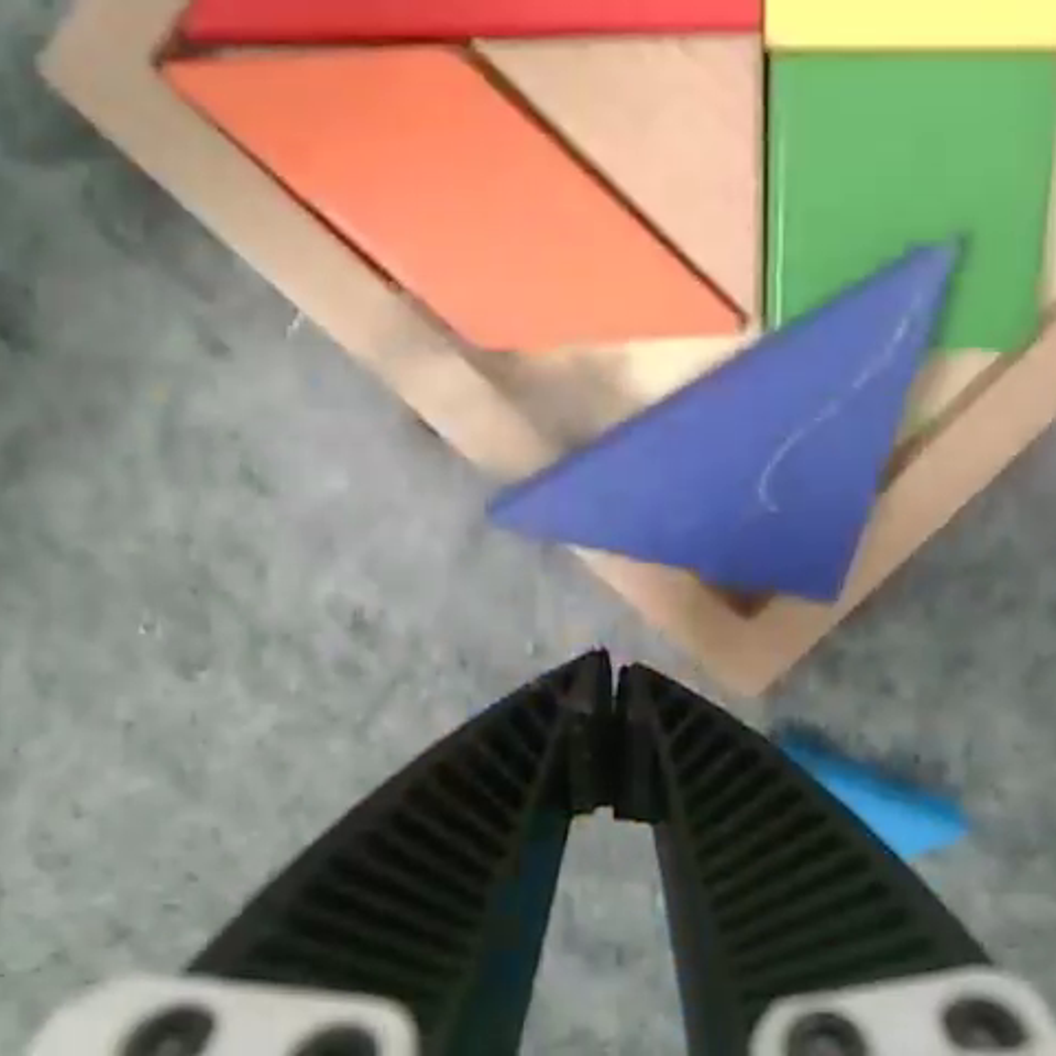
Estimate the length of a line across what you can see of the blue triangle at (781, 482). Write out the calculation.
Physical size ~ 3.3 cm
Opposite edges: (715, 370), (842, 584)
Size in pixels = sqrt((842 - 715)**2 + (584 - 370)**2) = 249 px
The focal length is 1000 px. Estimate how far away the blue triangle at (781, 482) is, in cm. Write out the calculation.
Distance from the camera = focal length * physical size / size in pixels = 1000 * 3.3 / 249 = 13.3 cm
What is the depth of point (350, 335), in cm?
12.7
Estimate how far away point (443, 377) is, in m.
0.13
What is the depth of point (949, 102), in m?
0.12
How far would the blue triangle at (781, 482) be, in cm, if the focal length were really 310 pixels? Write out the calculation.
Distance from the camera = focal length * physical size / size in pixels = 310 * 3.3 / 249 = 4.1 cm
